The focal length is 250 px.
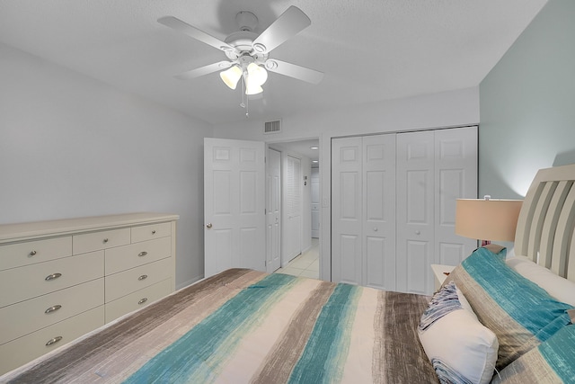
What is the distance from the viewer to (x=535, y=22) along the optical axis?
146 centimetres

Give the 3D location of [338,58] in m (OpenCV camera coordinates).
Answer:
(0.40, -1.05, 1.96)

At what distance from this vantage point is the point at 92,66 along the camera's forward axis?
209 cm

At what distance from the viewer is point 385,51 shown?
187 cm

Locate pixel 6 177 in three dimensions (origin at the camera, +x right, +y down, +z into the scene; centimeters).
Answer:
(-204, -10, 180)

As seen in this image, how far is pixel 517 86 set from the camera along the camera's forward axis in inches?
66.3

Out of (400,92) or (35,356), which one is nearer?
(35,356)

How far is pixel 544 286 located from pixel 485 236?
2.16 feet

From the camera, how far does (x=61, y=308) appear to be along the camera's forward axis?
1667 millimetres

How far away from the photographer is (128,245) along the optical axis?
206 centimetres

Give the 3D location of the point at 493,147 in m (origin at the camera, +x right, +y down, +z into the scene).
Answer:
(1.78, -0.38, 2.15)

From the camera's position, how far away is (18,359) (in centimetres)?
147

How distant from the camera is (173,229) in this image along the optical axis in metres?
2.48

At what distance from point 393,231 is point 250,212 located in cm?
185

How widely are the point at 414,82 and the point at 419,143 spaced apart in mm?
682

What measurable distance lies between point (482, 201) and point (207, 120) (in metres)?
3.39

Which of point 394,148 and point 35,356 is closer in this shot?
point 35,356

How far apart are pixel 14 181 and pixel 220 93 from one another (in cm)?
182

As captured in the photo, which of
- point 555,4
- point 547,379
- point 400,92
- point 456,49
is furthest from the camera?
point 400,92

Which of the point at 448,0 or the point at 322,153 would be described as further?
the point at 322,153

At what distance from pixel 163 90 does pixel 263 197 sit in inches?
68.8

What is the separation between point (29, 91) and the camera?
1.93 meters

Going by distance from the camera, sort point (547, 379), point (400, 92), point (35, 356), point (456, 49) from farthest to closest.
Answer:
point (400, 92) > point (456, 49) > point (35, 356) > point (547, 379)
